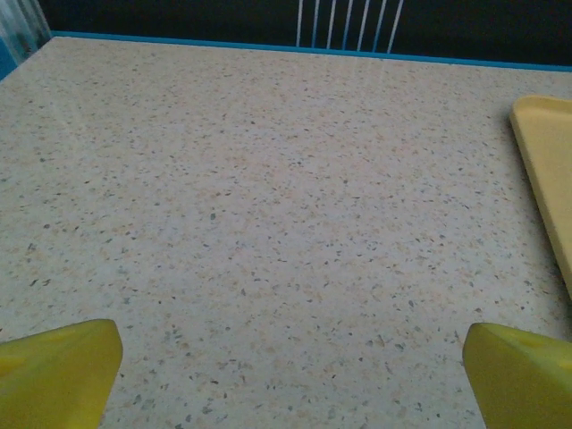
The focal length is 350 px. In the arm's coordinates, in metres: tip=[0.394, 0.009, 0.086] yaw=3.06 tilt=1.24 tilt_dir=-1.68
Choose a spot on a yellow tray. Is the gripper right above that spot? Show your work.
Yellow tray: at (541, 120)
Where the gripper would land: (278, 415)
Gap right in the image ≈ 0.229 m
Gap up in the image ≈ 0.238 m
Image right, in the arm's axes = (cos(yaw), sin(yaw)) = (cos(3.06), sin(3.06)) = (-0.997, 0.082)
Image up, in the arm's axes = (-sin(yaw), cos(yaw)) = (-0.082, -0.997)
Move = gap right × image right + gap up × image up = 0.229 × (-0.997, 0.082) + 0.238 × (-0.082, -0.997) = (-0.248, -0.219) m
Goal = tip + move = (0.394, 0.009) + (-0.248, -0.219) = (0.146, -0.210) m
Distance to move = √((-0.248)² + (-0.219)²) = 0.331 m
Lined up (within 0.02 m)? 0.331 ≥ 0.02, so no
